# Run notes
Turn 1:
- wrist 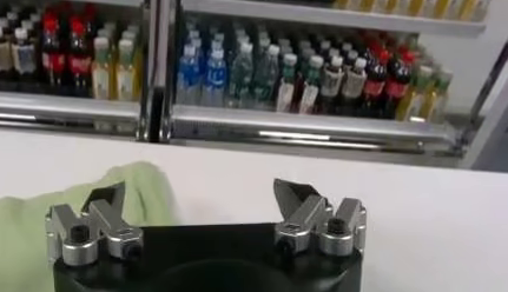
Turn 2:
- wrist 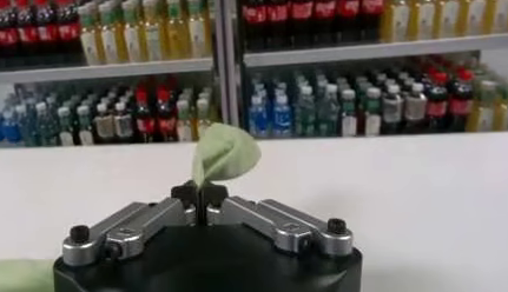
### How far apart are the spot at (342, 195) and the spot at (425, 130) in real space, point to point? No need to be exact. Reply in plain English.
Going straight from the spot at (342, 195) to the spot at (425, 130) covers 108 cm.

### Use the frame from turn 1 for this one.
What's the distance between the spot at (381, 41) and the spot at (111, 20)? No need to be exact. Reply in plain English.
Taking depth into account, the spot at (381, 41) and the spot at (111, 20) are 87 cm apart.

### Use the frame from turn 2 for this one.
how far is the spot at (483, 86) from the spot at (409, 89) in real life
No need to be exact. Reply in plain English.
From the spot at (409, 89) to the spot at (483, 86) it is 21 cm.

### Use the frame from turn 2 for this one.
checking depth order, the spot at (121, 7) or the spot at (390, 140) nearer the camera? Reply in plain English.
Of the two, the spot at (121, 7) and the spot at (390, 140), the one nearest the camera is the spot at (390, 140).

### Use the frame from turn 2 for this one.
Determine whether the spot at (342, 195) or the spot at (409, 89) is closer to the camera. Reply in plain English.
When the spot at (342, 195) and the spot at (409, 89) are compared by distance to the camera, the closer is the spot at (342, 195).

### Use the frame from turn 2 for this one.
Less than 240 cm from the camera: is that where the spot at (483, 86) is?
Yep.

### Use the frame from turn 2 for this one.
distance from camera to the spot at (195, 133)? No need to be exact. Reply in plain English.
The range from the camera to the spot at (195, 133) is 136 cm.

